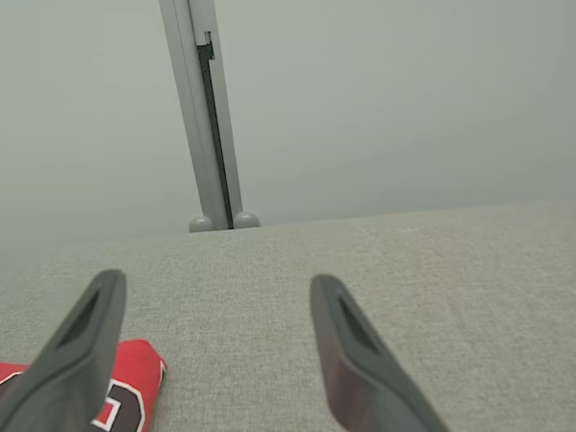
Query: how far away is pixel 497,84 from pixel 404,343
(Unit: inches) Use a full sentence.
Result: A string stretched from pixel 404,343 to pixel 497,84 would measure 18.9in.
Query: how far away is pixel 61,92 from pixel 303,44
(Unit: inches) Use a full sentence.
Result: A string stretched from pixel 303,44 to pixel 61,92 would measure 13.1in.
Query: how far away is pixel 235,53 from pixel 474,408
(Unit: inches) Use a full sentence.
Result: A string stretched from pixel 474,408 to pixel 235,53 would measure 20.3in.
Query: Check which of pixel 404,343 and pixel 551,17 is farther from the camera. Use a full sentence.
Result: As for pixel 404,343 and pixel 551,17, the farther away is pixel 551,17.
